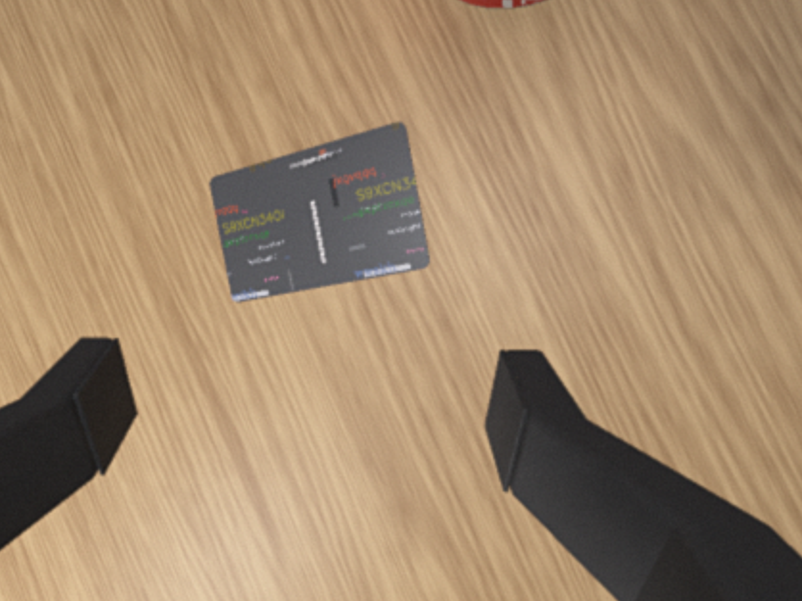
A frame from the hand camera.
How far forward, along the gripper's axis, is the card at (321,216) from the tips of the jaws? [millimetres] Roughly 97 mm
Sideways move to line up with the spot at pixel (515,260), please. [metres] 0.065 m to the right
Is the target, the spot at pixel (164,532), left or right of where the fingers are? Left
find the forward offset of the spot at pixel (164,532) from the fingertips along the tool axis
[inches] Roughly 2.4 in
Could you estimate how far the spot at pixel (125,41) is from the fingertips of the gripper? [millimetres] Roughly 191 mm
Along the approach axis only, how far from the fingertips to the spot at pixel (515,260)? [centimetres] Roughly 7.1 cm
